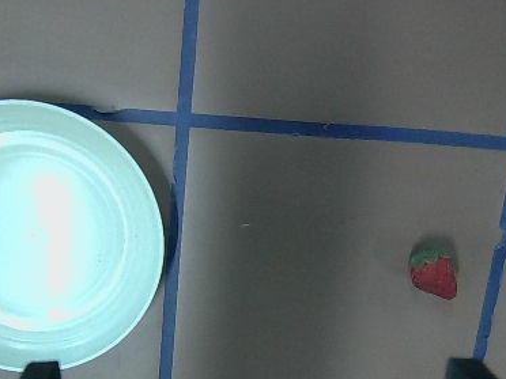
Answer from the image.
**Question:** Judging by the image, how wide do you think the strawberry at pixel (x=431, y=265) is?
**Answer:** 29mm

